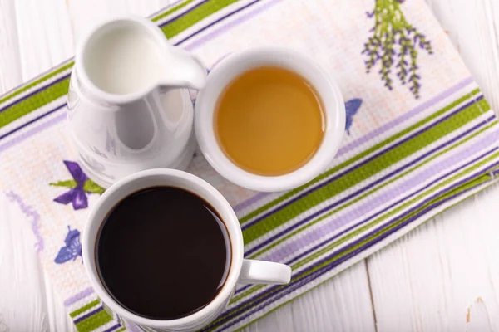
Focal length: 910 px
- the spot at (481, 208) depth value: 565 mm
- nearest to cam (the spot at (490, 39)|the black coffee at (162, 253)): The black coffee at (162, 253)
- estimated depth of the white ceramic milk jug at (132, 100): 441 mm
- the cup rim at (224, 217) distance from lens: 481 mm
- the spot at (272, 69) camera distance: 533 mm
- the spot at (432, 29) z-depth: 563 mm
- the white ceramic milk jug at (132, 100) to the black coffee at (162, 253) straight line: 93 mm
